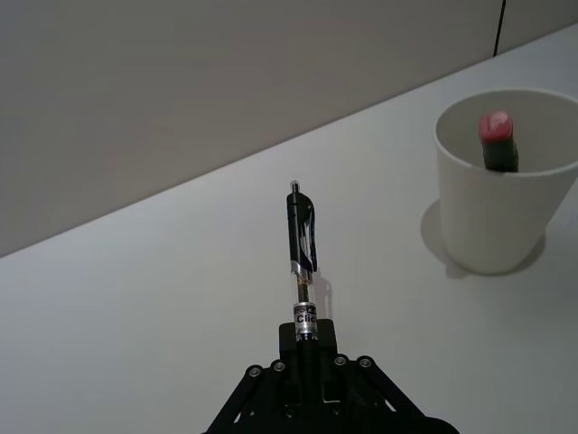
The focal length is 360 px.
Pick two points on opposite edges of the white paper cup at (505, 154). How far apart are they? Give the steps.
Actual span ≈ 12.9 cm
Opposite edges: (505, 89), (505, 271)
Span in the image = 271 − 89 = 182 px
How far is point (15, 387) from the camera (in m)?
0.28
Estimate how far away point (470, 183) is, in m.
0.21
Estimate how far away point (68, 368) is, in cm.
28.2
